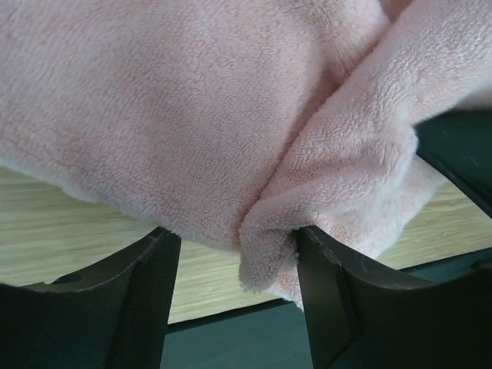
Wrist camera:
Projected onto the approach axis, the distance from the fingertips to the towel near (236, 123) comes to 1.8 cm.
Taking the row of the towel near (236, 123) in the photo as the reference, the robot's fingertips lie below it.
